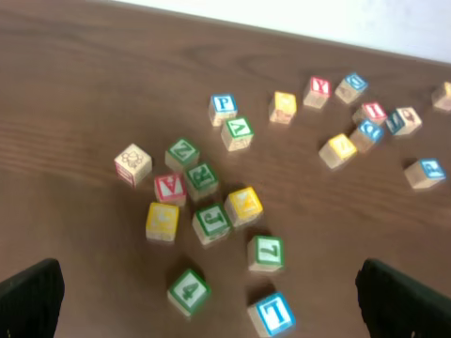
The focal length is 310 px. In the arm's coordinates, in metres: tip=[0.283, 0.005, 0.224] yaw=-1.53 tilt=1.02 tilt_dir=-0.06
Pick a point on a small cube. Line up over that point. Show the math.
Small cube: pixel (426, 174)
Where the gripper would land: (167, 331)
Offset right in the image ≈ 0.320 m
Offset up in the image ≈ 0.183 m
Image right, in the arm's axes = (cos(yaw), sin(yaw)) = (cos(-1.53), sin(-1.53)) = (0.041, -0.999)
Image up, in the arm's axes = (-sin(yaw), cos(yaw)) = (0.999, 0.041)
Move = offset right × image right + offset up × image up = 0.320 × (0.041, -0.999) + 0.183 × (0.999, 0.041) = (0.196, -0.312) m
Target = tip + move = (0.283, 0.005) + (0.196, -0.312) = (0.479, -0.307) m
Length of the move = √(0.196² + (-0.312)²) = 0.368 m
Lined up before the move (within 0.02 m)? 0.368 ≥ 0.02, so no
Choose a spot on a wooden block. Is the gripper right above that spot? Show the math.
Wooden block: pixel (190, 289)
Where the gripper would land: (167, 331)
Offset right in the image ≈ 0.017 m
Offset up in the image ≈ 0.033 m
Image right, in the arm's axes = (cos(yaw), sin(yaw)) = (cos(-1.53), sin(-1.53)) = (0.041, -0.999)
Image up, in the arm's axes = (-sin(yaw), cos(yaw)) = (0.999, 0.041)
Move = offset right × image right + offset up × image up = 0.017 × (0.041, -0.999) + 0.033 × (0.999, 0.041) = (0.034, -0.016) m
Target = tip + move = (0.283, 0.005) + (0.034, -0.016) = (0.317, -0.011) m
Length of the move = √(0.034² + (-0.016)²) = 0.038 m
Lined up (within 0.02 m)? 0.038 ≥ 0.02, so no
